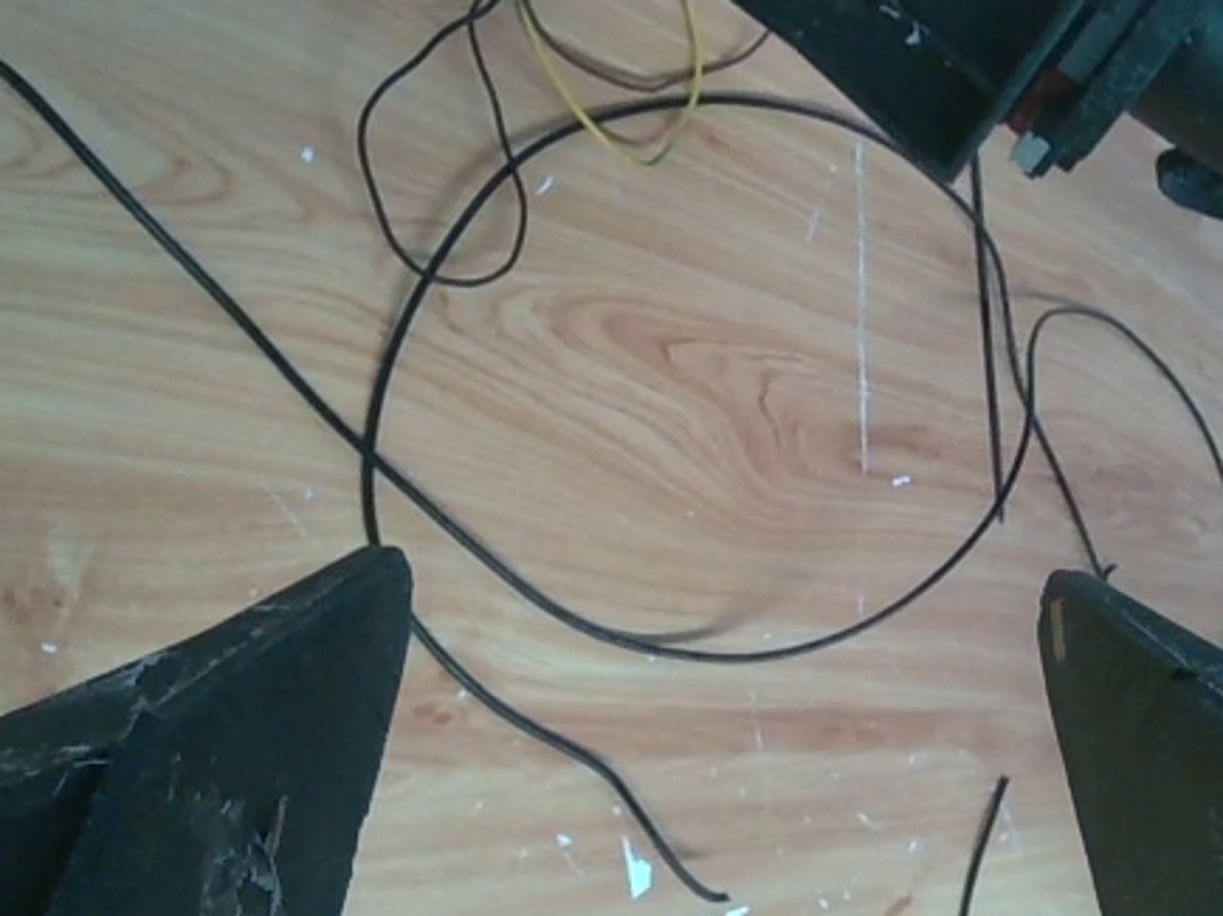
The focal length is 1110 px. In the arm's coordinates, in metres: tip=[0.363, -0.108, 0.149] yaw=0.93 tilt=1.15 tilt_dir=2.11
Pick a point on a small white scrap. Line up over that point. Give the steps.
Small white scrap: at (635, 861)
Where the gripper would land: (341, 579)
Error right in the image ~ 0.091 m
Error up in the image ~ -0.075 m
Image right, in the arm's axes = (cos(yaw), sin(yaw)) = (cos(0.93), sin(0.93)) = (0.598, 0.802)
Image up, in the arm's axes = (-sin(yaw), cos(yaw)) = (-0.802, 0.598)
Move = error right * image right + error up * image up = 0.091 * (0.598, 0.802) + (-0.075) * (-0.802, 0.598) = (0.115, 0.028) m
Goal = tip + move = (0.363, -0.108) + (0.115, 0.028) = (0.478, -0.080) m
Distance to move = sqrt(0.115**2 + 0.028**2) = 0.118 m
Lined up before moving (within 0.02 m)? 0.118 >= 0.02, so no
